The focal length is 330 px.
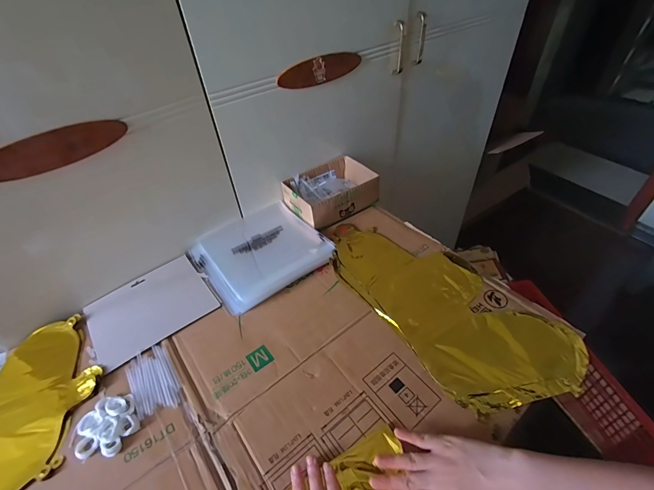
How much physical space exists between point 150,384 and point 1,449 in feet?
0.624

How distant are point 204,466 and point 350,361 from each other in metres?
0.231

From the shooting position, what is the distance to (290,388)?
0.478m

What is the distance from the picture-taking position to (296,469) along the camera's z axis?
1.298 ft

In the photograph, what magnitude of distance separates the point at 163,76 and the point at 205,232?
12.80 inches

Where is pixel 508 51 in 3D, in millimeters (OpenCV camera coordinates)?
(567, -605, 1043)

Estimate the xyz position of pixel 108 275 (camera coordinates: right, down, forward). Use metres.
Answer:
(-0.410, 0.058, 0.624)

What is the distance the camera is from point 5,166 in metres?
0.439

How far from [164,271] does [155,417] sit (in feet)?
0.934

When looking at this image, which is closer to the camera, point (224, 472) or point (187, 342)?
point (224, 472)

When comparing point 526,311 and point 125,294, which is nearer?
point 526,311

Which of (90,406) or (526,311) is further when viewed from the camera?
(526,311)

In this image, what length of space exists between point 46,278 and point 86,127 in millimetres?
273

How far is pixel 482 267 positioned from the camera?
3.470 ft

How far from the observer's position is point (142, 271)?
25.72 inches

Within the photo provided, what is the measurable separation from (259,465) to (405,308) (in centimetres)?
31.2

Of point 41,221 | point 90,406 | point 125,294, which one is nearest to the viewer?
point 90,406

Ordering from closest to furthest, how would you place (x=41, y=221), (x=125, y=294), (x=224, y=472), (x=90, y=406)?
(x=224, y=472) → (x=90, y=406) → (x=41, y=221) → (x=125, y=294)

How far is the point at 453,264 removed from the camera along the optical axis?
638mm

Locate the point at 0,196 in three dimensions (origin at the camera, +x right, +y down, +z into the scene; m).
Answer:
(-0.482, -0.072, 0.493)

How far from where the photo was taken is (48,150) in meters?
0.459

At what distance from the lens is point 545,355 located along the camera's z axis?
500mm

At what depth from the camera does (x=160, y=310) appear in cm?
59.5
